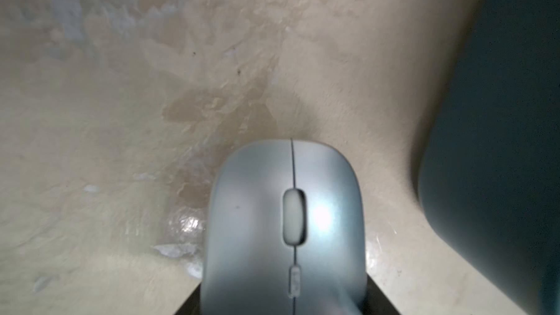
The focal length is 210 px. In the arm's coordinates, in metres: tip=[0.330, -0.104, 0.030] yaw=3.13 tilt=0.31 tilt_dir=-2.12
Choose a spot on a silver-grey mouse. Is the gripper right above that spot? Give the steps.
Silver-grey mouse: pixel (258, 236)
Going straight down, the gripper lands at: (284, 257)
Error right in the picture: about -0.013 m
Error up in the picture: about 0.033 m
Picture right, in the arm's axes = (cos(yaw), sin(yaw)) = (cos(3.13), sin(3.13)) = (-1.000, 0.012)
Picture up, in the arm's axes = (-sin(yaw), cos(yaw)) = (-0.012, -1.000)
Move = error right * picture right + error up * picture up = -0.013 * (-1.000, 0.012) + 0.033 * (-0.012, -1.000) = (0.013, -0.033) m
New position = tip + move = (0.330, -0.104) + (0.013, -0.033) = (0.343, -0.137) m
Distance to move = sqrt(0.013^2 + (-0.033)^2) = 0.035 m
Lined up (within 0.02 m)? 0.035 >= 0.02, so no
